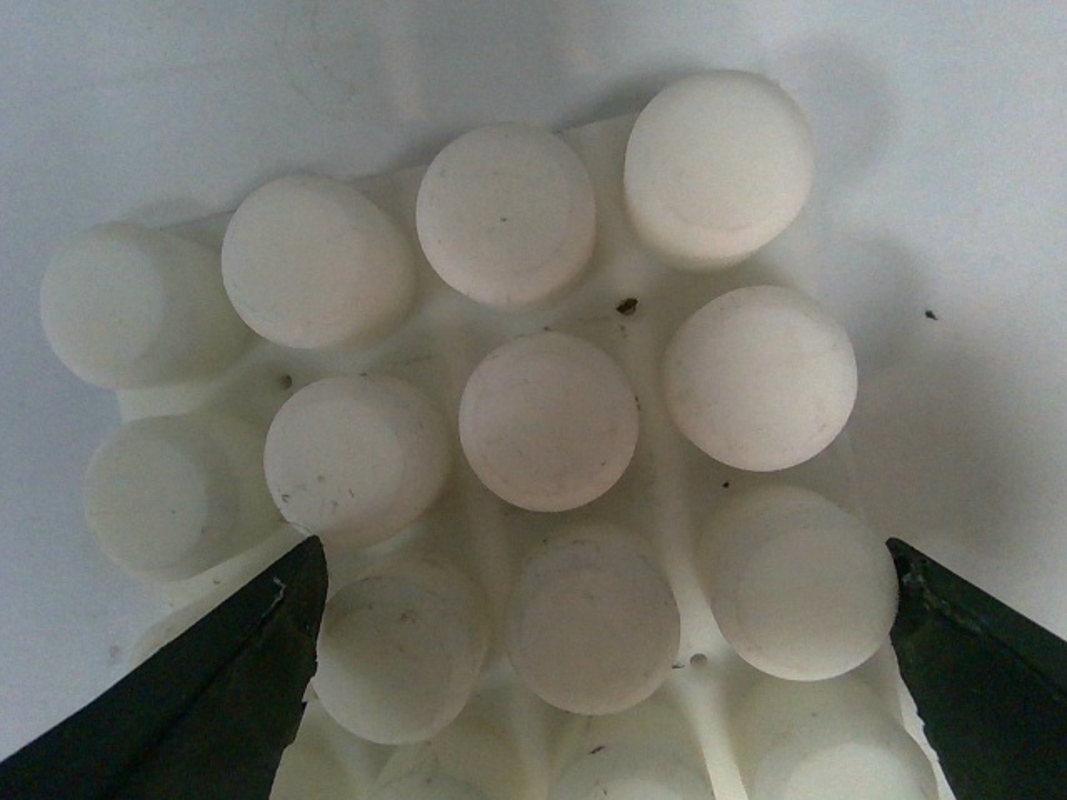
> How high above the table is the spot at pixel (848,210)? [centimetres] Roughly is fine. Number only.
0
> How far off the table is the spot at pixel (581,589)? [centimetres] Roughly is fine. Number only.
2
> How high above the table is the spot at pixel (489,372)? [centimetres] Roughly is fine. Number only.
2
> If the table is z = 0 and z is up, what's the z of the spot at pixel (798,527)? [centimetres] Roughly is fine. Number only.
2
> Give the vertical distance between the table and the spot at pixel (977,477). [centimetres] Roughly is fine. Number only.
0
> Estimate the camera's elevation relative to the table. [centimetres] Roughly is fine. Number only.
11
